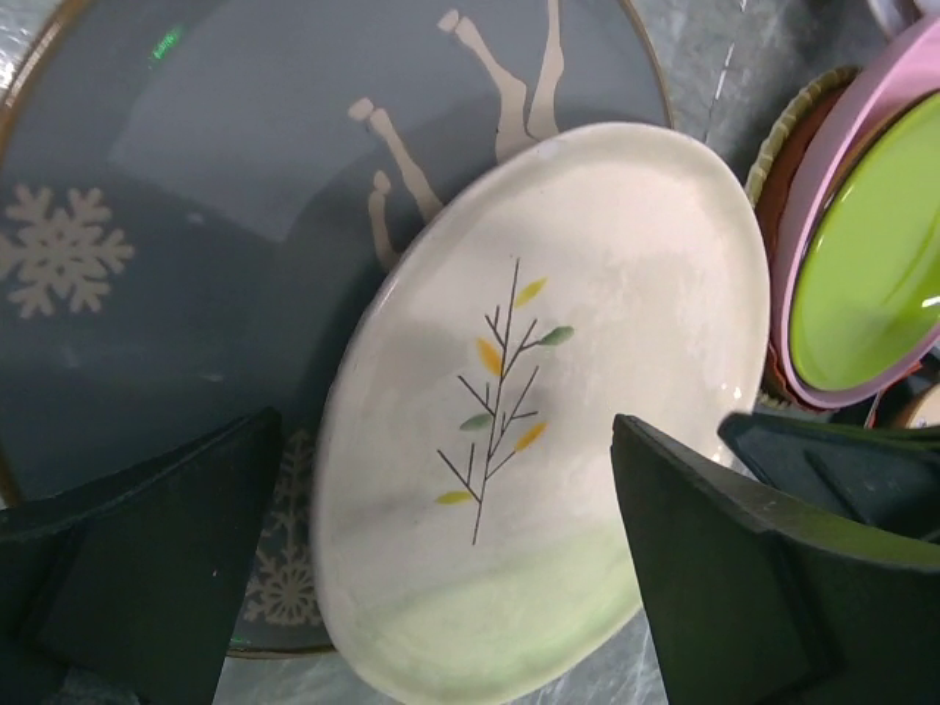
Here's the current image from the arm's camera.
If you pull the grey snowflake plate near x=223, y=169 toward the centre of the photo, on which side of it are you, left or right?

right

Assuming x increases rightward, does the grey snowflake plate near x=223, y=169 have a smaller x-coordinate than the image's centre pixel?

yes

